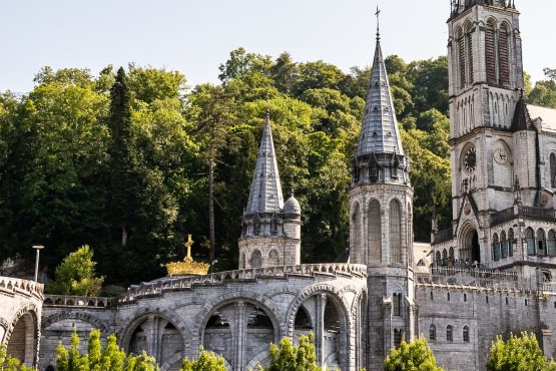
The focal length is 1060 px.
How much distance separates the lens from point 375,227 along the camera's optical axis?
179ft

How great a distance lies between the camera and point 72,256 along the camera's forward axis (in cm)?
6428

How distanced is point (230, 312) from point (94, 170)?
88.8 feet

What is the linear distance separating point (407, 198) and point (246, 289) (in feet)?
33.4

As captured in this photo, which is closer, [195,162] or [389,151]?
[389,151]

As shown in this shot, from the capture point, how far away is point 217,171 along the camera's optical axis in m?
78.2

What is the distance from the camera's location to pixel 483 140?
7869 centimetres

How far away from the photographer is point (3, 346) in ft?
148

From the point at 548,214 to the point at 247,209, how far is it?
22.4 m

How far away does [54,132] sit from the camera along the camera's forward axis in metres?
78.3

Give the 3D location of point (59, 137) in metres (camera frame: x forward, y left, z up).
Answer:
(78.07, 16.01, 3.51)

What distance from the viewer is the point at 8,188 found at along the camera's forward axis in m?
72.2

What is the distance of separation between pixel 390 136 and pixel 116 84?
1084 inches

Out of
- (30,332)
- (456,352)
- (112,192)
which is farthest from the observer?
(112,192)

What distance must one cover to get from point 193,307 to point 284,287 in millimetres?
4389

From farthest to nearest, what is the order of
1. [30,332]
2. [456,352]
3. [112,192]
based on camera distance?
[112,192], [456,352], [30,332]

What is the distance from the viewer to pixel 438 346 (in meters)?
59.9

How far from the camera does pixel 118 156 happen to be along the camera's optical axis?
239ft

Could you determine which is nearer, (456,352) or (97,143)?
(456,352)

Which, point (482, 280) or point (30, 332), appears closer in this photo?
point (30, 332)

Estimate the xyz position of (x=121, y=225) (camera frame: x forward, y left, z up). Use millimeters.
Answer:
(71607, 10480, -2637)

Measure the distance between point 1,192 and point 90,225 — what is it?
667cm

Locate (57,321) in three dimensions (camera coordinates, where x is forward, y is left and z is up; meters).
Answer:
(52.06, 10.66, -6.56)
